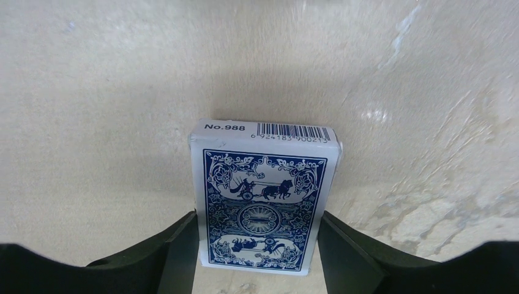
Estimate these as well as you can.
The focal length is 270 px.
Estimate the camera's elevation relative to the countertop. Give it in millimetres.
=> 132
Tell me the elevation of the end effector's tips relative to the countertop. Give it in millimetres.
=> 20
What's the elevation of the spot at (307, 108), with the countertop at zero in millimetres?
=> 0
